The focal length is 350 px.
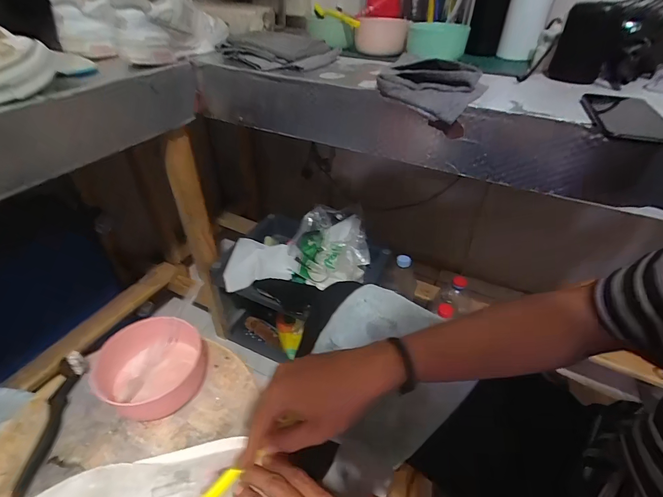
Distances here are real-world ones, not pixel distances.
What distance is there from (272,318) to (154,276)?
0.368 m

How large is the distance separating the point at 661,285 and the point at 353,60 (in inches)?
22.57

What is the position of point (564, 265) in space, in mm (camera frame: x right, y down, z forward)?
(702, 53, 1055)

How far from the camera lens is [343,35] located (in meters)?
0.761

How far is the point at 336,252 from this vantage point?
2.642 feet

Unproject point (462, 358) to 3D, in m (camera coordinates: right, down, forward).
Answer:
(0.127, 0.107, 0.341)

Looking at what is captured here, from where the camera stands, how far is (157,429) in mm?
387

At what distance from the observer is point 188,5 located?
65.9 cm

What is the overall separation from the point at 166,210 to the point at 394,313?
0.870 m

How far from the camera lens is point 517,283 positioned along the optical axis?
115.0cm

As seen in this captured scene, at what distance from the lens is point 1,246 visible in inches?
38.38

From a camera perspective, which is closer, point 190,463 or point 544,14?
point 190,463

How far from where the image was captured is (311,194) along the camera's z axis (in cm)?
141.8

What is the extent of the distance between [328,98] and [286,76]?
0.303ft

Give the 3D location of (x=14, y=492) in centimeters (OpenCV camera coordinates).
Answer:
(-30.6, 23.6, 33.8)

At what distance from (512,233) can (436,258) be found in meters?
0.250

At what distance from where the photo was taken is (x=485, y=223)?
1047mm

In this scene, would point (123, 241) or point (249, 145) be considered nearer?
point (123, 241)

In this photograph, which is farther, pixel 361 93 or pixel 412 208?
pixel 412 208

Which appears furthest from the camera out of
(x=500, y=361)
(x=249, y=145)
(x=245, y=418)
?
(x=249, y=145)

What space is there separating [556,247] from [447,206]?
33.9 centimetres

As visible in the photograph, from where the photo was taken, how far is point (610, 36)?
517mm

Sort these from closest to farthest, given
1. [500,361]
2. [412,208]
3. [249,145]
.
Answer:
[500,361] < [412,208] < [249,145]
